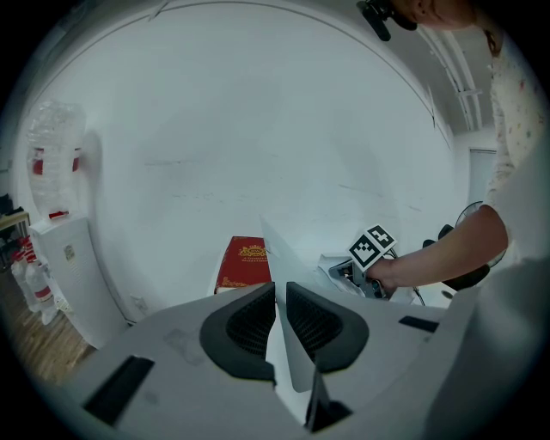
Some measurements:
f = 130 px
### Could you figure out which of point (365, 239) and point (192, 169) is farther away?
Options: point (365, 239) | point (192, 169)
point (192, 169)

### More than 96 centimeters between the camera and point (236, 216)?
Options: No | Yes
No

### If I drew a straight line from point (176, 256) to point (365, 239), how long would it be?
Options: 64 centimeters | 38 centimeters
64 centimeters

